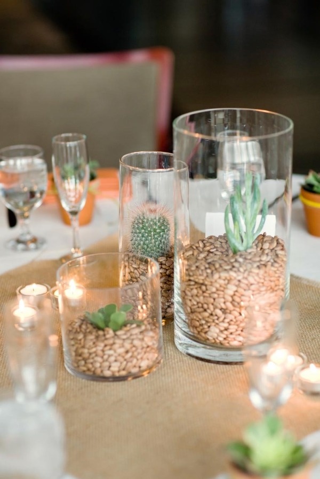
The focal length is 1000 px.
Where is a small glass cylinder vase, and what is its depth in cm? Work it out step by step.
Location: (231, 226)
Endpoints: (214, 360), (244, 111)
Span in the image = sqrt((244 - 214)^2 + (360 - 111)^2) = 251 px
Physical span: about 27.5 cm
Depth = focal length * physical span / span in the image = 1000 * 27.5 / 251 = 109.6 cm
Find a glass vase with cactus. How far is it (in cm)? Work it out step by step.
Location: (151, 213)
Endpoints: (144, 151), (164, 322)
Span in the image = sqrt((164 - 144)^2 + (322 - 151)^2) = 172 px
Physical span: about 20.6 cm
Depth = focal length * physical span / span in the image = 1000 * 20.6 / 172 = 119.8 cm
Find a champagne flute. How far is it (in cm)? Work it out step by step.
Location: (71, 180)
Endpoints: (69, 133), (76, 257)
Span in the image = sqrt((76 - 69)^2 + (257 - 133)^2) = 124 px
Physical span: about 17.3 cm
Depth = focal length * physical span / span in the image = 1000 * 17.3 / 124 = 139.5 cm
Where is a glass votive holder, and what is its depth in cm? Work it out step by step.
Location: (111, 316)
Endpoints: (106, 253), (114, 380)
Span in the image = sqrt((114 - 106)^2 + (380 - 253)^2) = 127 px
Physical span: about 13.8 cm
Depth = focal length * physical span / span in the image = 1000 * 13.8 / 127 = 108.7 cm
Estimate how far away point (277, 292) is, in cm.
108.4
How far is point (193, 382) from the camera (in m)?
1.066
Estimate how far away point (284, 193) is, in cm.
110.5
